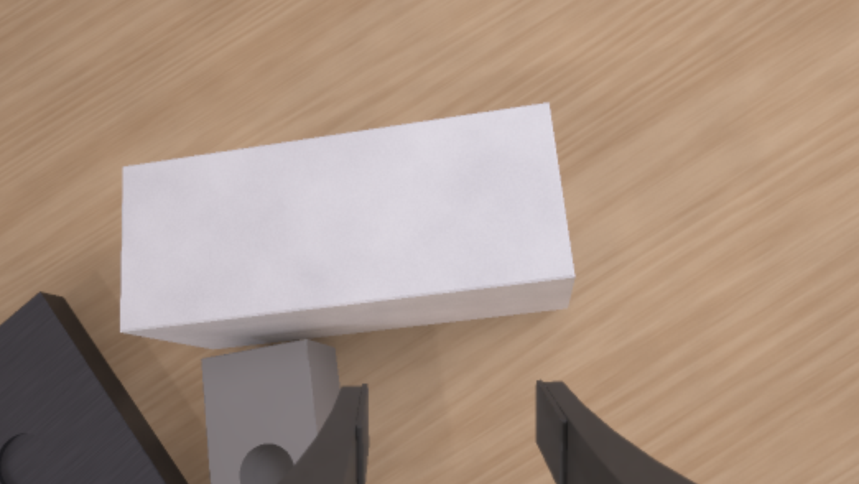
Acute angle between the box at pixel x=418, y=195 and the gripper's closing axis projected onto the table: 4 degrees
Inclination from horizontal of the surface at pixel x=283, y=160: 0 degrees
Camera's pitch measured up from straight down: 16 degrees
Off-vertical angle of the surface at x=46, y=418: 90 degrees
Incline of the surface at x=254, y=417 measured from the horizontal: 0 degrees
